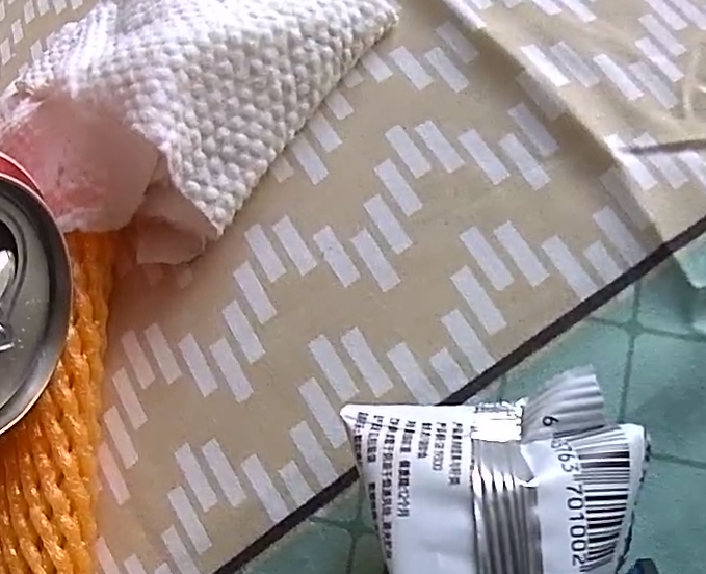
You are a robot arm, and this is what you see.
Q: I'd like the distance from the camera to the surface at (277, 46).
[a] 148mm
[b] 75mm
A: [a]
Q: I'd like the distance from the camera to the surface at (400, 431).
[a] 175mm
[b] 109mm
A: [b]
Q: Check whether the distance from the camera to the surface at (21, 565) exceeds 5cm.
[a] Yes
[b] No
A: [a]
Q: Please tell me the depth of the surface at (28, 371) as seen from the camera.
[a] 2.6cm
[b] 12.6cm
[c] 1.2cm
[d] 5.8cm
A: [b]
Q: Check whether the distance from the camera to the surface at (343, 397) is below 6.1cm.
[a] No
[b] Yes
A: [a]
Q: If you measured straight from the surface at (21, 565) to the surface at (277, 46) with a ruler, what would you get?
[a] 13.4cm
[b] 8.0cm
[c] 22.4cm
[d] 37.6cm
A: [a]
